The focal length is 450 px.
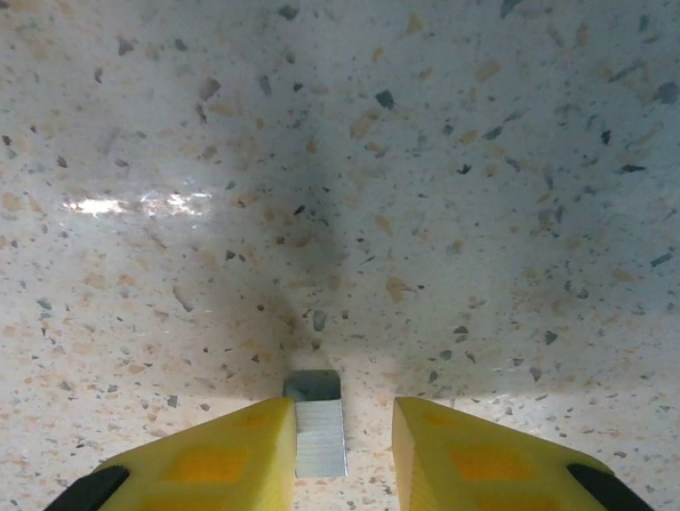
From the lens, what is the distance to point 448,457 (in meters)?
0.067

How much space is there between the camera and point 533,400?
9.9cm

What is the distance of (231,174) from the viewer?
0.236 feet

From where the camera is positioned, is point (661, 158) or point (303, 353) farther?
point (303, 353)

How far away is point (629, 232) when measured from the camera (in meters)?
0.077

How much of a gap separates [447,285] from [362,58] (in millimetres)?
42

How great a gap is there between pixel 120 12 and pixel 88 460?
0.106 meters

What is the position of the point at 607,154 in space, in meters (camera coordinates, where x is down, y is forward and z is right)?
(-0.016, 0.070, 0.042)

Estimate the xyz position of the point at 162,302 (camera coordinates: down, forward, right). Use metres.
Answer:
(0.009, 0.086, -0.034)

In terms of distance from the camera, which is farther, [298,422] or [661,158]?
[298,422]

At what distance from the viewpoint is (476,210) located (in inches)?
2.95

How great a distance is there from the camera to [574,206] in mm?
74

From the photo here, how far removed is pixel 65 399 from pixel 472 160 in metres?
0.101

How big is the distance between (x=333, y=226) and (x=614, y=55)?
4.8cm

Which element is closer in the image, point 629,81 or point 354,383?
point 629,81

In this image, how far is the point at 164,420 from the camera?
0.104 metres

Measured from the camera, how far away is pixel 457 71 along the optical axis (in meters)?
0.063

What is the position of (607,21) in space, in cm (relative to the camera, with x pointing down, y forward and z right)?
(-3.2, 6.0, 3.6)

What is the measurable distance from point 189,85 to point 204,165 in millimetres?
12

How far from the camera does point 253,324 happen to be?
0.088 meters

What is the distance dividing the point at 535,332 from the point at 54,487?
129 millimetres
